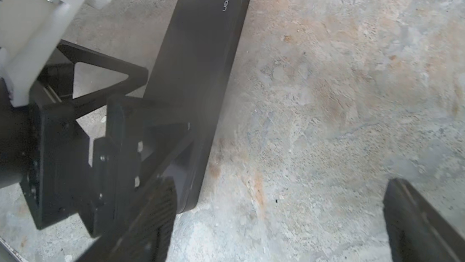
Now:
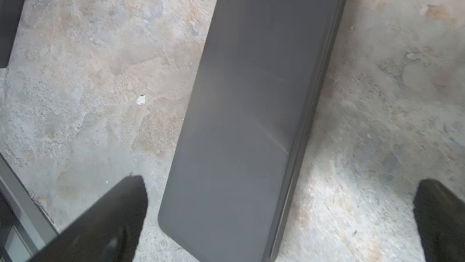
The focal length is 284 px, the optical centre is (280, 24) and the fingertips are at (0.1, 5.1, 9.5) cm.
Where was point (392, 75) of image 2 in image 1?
[268, 74]
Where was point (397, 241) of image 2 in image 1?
[270, 169]
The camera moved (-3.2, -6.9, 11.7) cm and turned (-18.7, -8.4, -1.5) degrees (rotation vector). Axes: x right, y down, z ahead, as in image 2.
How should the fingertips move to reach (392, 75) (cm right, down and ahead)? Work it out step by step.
Match in image 1: (268, 74)
Lens distortion: small
Corrected for the turn = (268, 74) rotated by (18.7, 8.4, 1.5) degrees = (310, -19)
Shift in y = -19 - 75 = -94 px
Pixels from centre = -19 - 24 = -43 px
Depth = (focal length · move down - pixels from centre · move ahead) / shift = (284 · (-6.9) - (-43) · 11.7) / (-94) = (-1959.6 - (-503.1)) / (-94) = -1456.5 / (-94) = 15.5 cm
Right of the camera ≈ 6.1 cm
Down from the camera ≈ 2.6 cm
From the fingertips = (right, down, depth) - fingertips = (6.1, 2.6, 15.5) - (0.1, 5.1, 9.5) = (6.0, -2.5, 6.0) cm
Is that point where the fingertips would close? no
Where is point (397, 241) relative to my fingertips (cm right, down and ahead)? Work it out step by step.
Match in image 1: (270, 169)
Lens distortion: small
Corrected for the turn = (270, 169) rotated by (18.7, 8.4, 1.5) degrees = (309, 66)
Shift in y = 66 - 241 = -175 px
Pixels from centre = 66 - 24 = 42 px
Depth = (focal length · move down - pixels from centre · move ahead) / shift = (284 · (-6.9) - 42 · 11.7) / (-175) = (-1959.6 - 491.4) / (-175) = -2451 / (-175) = 14.0 cm
Right of the camera ≈ 5.8 cm
Down from the camera ≈ 10.0 cm
From the fingertips = (right, down, depth) - fingertips = (5.8, 10.0, 14.0) - (0.1, 5.1, 9.5) = (5.7, 4.9, 4.5) cm
Is that point where the fingertips would close? no
